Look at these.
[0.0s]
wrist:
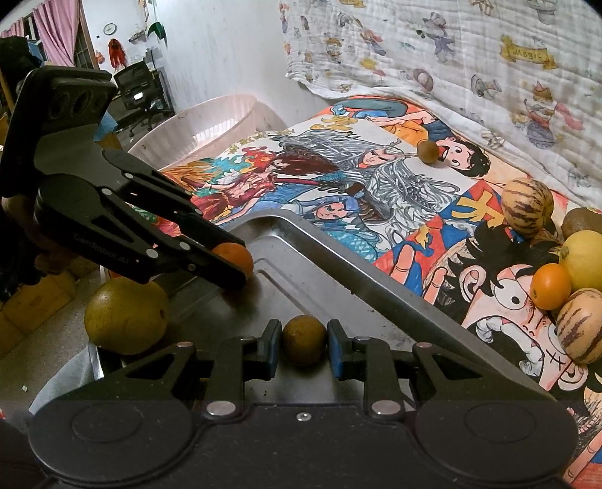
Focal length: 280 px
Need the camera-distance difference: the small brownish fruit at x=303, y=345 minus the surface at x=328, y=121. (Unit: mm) -231 mm
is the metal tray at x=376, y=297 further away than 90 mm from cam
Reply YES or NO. YES
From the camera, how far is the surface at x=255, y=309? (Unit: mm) 193 mm
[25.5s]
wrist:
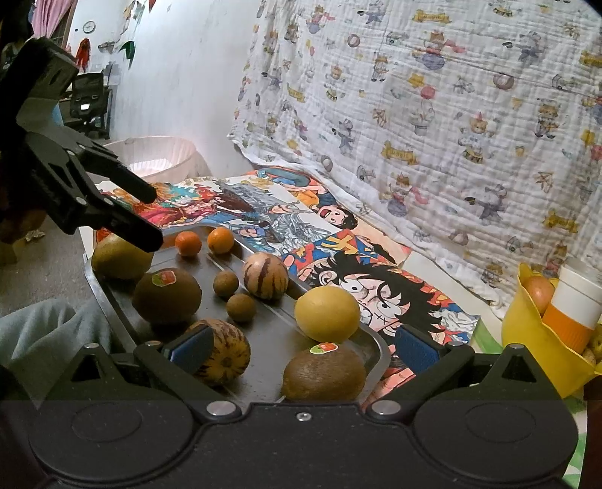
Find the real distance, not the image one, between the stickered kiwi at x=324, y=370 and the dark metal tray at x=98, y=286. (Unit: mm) 230 mm
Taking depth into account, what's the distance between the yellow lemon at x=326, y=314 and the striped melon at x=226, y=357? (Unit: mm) 103 mm
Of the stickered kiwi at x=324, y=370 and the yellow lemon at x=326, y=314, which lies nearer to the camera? The stickered kiwi
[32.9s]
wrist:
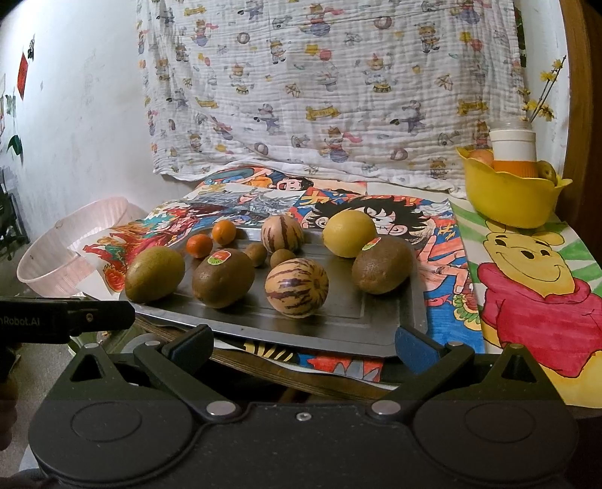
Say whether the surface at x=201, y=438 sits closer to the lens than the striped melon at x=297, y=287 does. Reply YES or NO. YES
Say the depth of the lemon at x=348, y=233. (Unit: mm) 309 mm
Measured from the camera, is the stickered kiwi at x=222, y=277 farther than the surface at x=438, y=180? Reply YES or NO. NO
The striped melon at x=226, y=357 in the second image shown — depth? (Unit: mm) 184 mm
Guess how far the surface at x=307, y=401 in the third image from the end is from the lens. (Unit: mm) 146 mm
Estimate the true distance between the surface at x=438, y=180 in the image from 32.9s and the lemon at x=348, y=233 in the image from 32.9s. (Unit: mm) 339 mm
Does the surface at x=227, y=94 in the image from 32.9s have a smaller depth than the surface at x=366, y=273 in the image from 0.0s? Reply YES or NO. NO
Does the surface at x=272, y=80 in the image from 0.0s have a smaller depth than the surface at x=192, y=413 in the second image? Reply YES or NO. NO
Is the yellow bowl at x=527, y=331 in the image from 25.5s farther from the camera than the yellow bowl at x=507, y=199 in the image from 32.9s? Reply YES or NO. NO
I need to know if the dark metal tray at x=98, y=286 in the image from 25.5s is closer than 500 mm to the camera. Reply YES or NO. YES
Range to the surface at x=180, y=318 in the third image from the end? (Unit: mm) 194 mm
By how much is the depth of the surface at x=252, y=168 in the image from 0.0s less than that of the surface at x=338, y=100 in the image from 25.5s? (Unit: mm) 210 mm
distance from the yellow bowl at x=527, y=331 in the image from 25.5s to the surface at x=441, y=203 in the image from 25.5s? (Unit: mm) 262 mm
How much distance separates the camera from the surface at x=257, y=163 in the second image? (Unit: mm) 714 mm
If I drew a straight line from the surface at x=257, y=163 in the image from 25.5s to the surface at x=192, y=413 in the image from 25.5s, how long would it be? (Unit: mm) 729 mm
